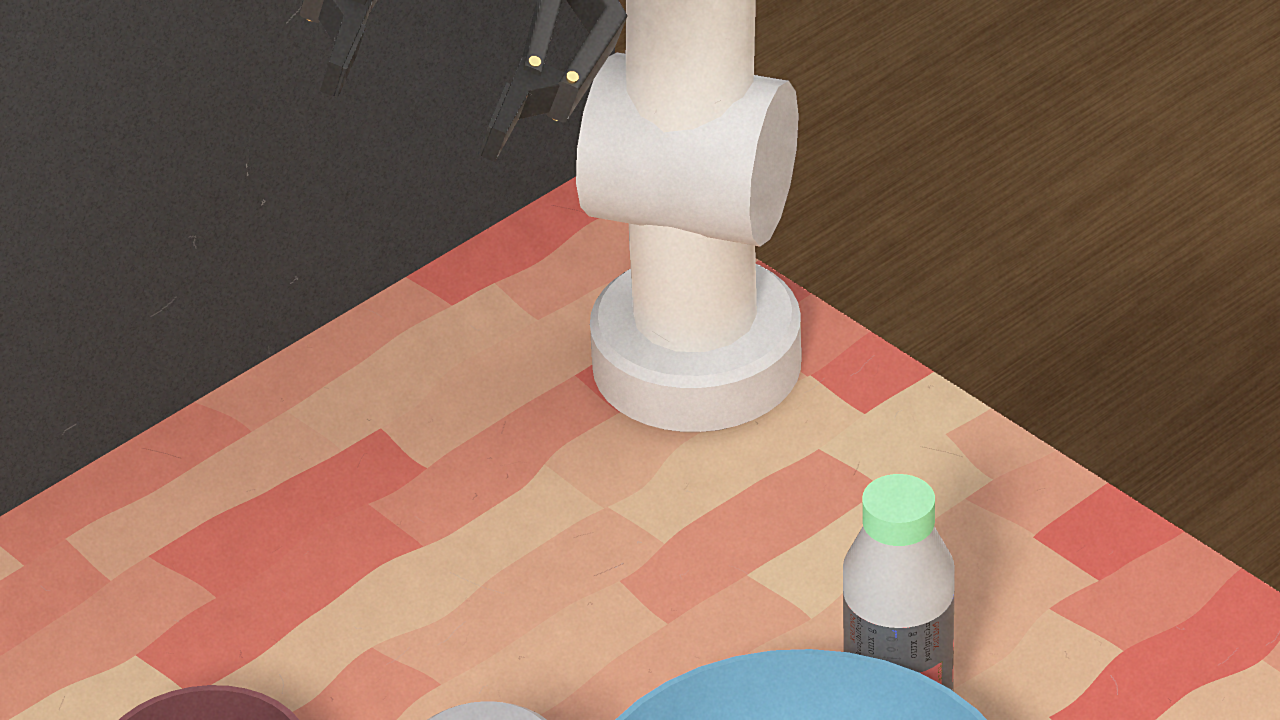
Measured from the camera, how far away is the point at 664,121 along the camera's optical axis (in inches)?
72.95

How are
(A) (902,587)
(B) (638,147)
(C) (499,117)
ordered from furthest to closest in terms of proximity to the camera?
(B) (638,147) > (A) (902,587) > (C) (499,117)

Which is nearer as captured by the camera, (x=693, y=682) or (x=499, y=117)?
(x=499, y=117)

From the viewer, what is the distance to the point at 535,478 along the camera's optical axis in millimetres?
1922

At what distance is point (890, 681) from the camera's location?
173.1cm

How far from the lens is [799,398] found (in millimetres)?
1958

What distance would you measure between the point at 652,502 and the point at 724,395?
0.203ft

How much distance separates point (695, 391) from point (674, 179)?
11.5cm

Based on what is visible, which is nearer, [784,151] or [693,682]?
[693,682]

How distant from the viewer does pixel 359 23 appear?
4.991 feet

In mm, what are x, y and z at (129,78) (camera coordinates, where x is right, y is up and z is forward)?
(-227, 125, 1842)

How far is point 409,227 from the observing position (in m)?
2.023

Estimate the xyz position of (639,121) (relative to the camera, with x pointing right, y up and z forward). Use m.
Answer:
(0.000, 0.107, 1.859)

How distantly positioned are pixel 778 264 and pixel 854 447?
161.3 cm

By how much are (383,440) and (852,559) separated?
305mm

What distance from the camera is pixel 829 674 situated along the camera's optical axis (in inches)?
68.46

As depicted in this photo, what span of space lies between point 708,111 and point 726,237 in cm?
6.3

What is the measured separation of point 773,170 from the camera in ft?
6.172

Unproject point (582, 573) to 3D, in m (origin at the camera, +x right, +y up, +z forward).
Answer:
(-0.026, -0.096, 1.872)

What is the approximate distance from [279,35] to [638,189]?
181mm

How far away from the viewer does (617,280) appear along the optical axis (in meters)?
1.975

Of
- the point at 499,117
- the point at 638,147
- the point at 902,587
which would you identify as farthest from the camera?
the point at 638,147
